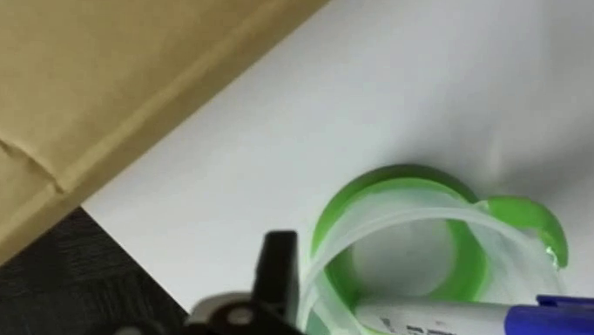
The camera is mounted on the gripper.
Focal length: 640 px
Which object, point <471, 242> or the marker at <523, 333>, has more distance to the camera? point <471, 242>
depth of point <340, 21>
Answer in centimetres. 23.9 cm, roughly.
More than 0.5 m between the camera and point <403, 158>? no
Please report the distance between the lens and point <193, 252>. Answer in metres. It's roughly 0.269 m from the lens.
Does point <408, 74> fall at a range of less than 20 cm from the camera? no
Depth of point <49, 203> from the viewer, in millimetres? The camera is 173 mm from point <49, 203>.
